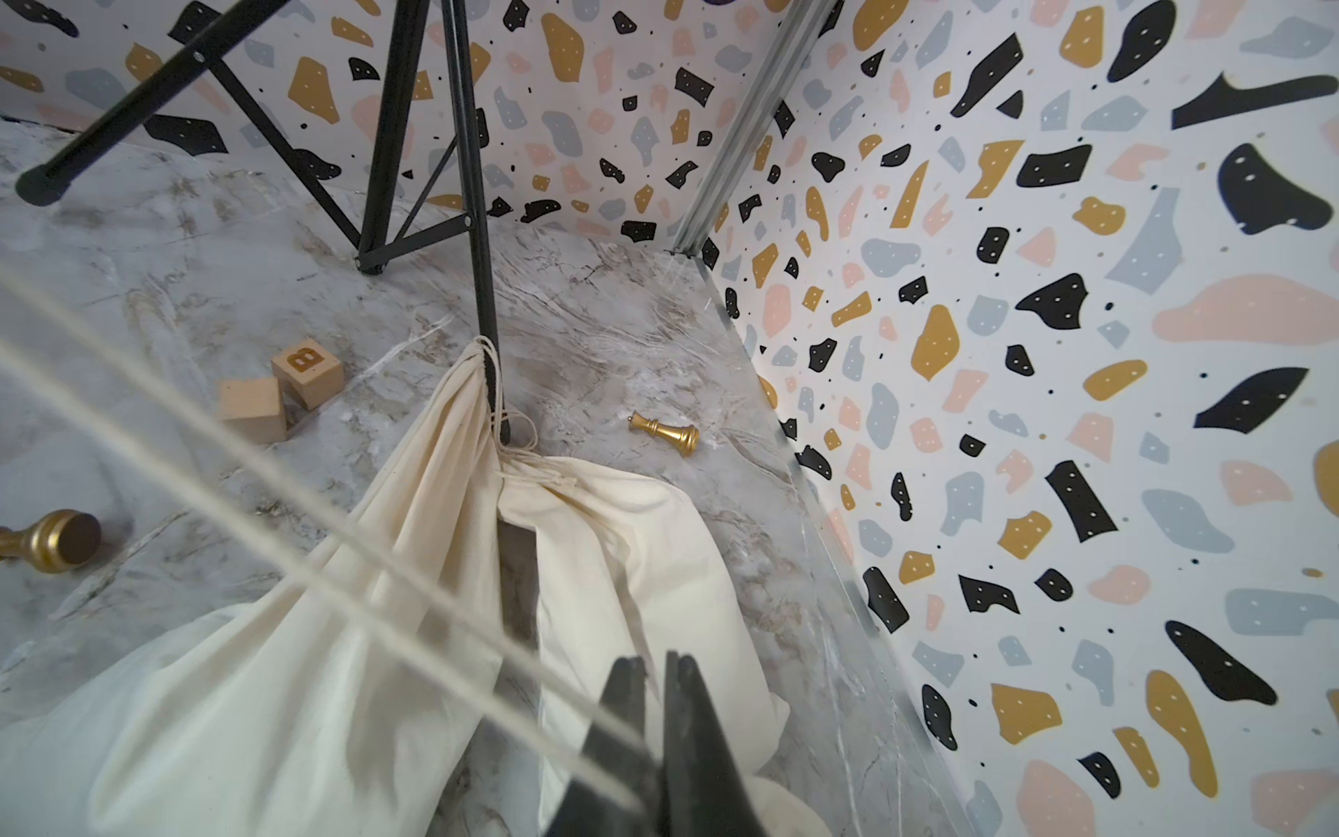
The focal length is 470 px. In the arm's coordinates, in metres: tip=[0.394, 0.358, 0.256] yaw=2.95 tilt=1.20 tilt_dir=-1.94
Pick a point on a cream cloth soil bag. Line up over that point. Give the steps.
Cream cloth soil bag: pixel (258, 725)
Spot straight below the gripper: (480, 780)
Error right in the picture: about -0.095 m
Error up in the picture: about 0.005 m
Picture right, in the arm's axes = (cos(yaw), sin(yaw)) = (cos(2.95), sin(2.95)) = (-0.982, 0.190)
Picture up, in the arm's axes = (-sin(yaw), cos(yaw)) = (-0.190, -0.982)
Move = error right * picture right + error up * picture up = -0.095 * (-0.982, 0.190) + 0.005 * (-0.190, -0.982) = (0.092, -0.023) m
Target = tip + move = (0.394, 0.358) + (0.092, -0.023) = (0.486, 0.335) m
Distance to move = sqrt(0.092^2 + (-0.023)^2) = 0.095 m
Lined up already (within 0.02 m)? 0.095 >= 0.02, so no
